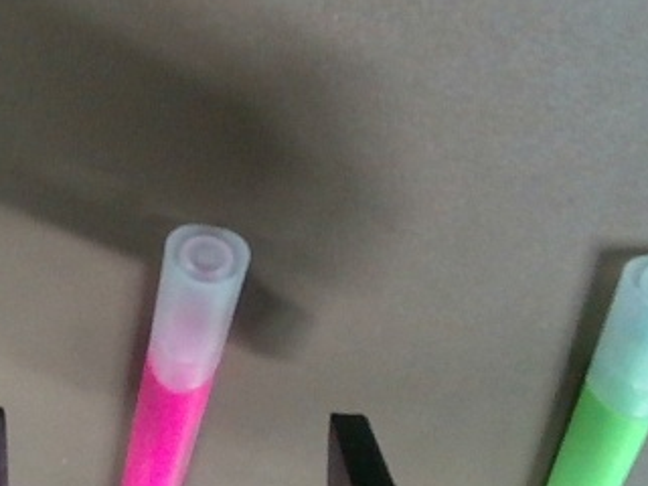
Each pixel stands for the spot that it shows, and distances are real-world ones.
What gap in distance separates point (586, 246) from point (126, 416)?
0.112 m

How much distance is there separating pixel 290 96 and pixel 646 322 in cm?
7.8

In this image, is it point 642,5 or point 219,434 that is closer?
point 642,5

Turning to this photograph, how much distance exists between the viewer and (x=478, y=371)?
0.587 ft

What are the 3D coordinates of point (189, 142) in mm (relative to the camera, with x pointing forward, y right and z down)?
(128, -22, -17)

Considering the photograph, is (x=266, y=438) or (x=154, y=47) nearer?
(x=154, y=47)

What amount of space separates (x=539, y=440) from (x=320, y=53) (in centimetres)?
12.4

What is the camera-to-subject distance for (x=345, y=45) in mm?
115

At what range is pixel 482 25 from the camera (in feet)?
0.374

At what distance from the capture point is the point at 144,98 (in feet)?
0.397

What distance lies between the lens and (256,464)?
0.210 m

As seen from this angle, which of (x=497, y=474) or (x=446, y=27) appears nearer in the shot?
(x=446, y=27)

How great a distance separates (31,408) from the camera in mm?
188

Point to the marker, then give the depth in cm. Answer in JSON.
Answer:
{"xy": [179, 414], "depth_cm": 17.1}

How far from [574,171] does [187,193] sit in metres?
0.065

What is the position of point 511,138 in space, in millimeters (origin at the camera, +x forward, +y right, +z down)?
(130, 30, -17)

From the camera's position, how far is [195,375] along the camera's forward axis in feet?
0.527

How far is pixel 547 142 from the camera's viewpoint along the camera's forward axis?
13.1 centimetres
